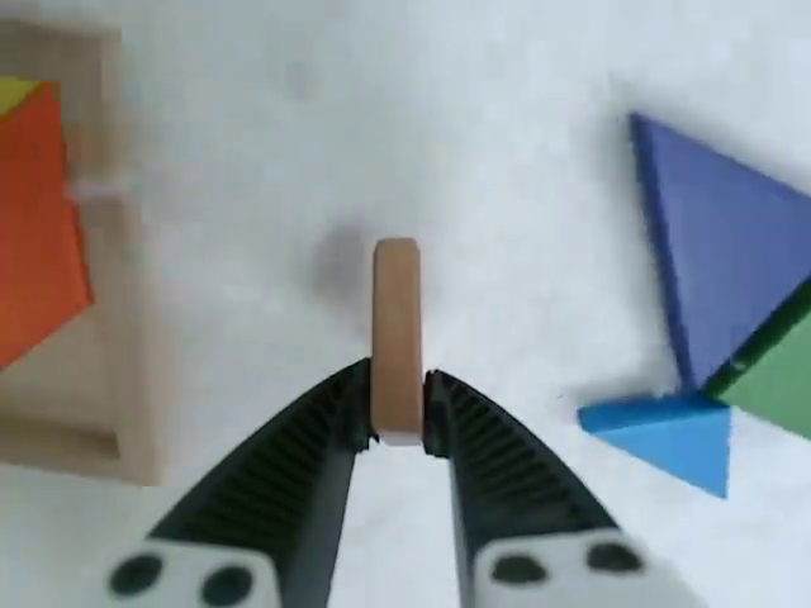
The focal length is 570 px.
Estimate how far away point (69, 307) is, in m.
0.121
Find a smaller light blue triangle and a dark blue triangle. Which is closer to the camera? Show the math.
Smaller light blue triangle: at (679, 433), depth ≈ 13.9 cm
Dark blue triangle: at (730, 228), depth ≈ 11.0 cm
Depths: 11.0 < 13.9
Answer: dark blue triangle
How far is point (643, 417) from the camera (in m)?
0.138
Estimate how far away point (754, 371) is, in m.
0.126
